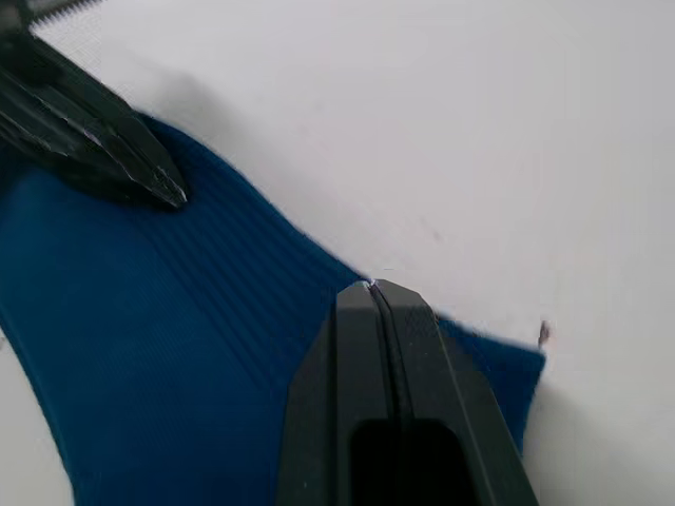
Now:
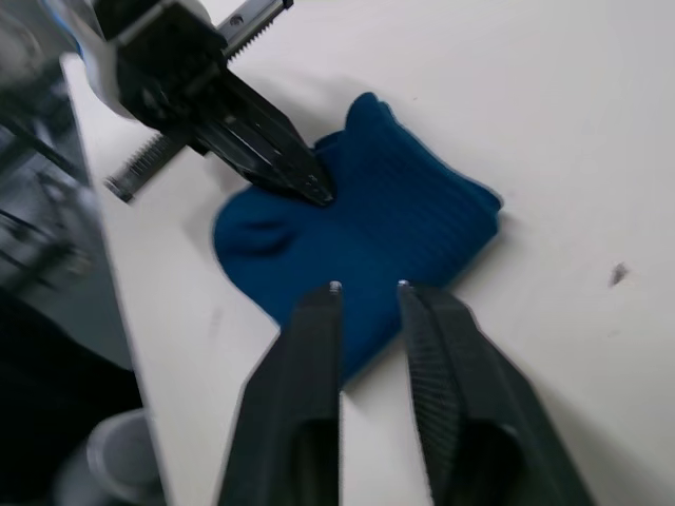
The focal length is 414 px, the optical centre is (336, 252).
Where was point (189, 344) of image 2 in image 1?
out of view
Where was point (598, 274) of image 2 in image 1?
[526, 318]
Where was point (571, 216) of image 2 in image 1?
[494, 249]
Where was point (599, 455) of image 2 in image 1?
out of view
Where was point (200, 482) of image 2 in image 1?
out of view
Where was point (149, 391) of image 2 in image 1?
out of view
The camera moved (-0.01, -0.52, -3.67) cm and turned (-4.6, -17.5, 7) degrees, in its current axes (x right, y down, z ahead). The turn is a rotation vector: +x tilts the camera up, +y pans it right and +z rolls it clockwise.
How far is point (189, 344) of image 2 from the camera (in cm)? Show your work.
In image 1: out of view, so can't triangulate
Depth by eye ≈ 17.8 cm
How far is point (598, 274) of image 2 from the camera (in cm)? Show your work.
In image 1: (526, 318)
Lens distortion: small
Corrected for the turn = (526, 318) rotated by (4.6, 17.5, -7) degrees = (715, 258)
Parallax in x = 715 - 598 = 117 px
Pixels from centre = 715 - 336 = 379 px
Depth = (focal length * move right - pixels from centre * move ahead) / parallax = (414 * (-0.01) - 379 * (-3.67)) / 117 = (-4.14 - (-1390.93)) / 117 = 1386.79 / 117 = 11.9 cm
